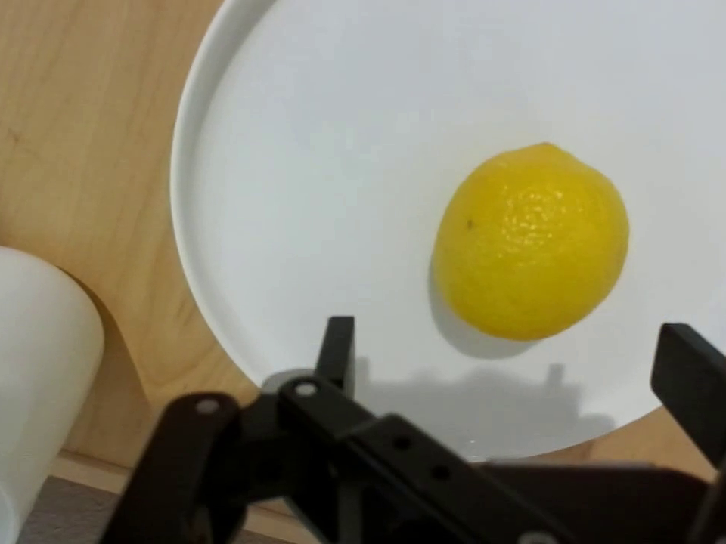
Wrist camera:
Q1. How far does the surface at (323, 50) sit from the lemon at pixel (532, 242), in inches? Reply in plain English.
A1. approx 3.8 inches

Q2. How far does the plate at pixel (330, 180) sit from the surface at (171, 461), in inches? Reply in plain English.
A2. approx 5.6 inches

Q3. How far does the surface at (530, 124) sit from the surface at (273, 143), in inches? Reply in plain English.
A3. approx 3.8 inches

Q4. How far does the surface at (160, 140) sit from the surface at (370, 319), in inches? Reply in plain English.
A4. approx 4.4 inches

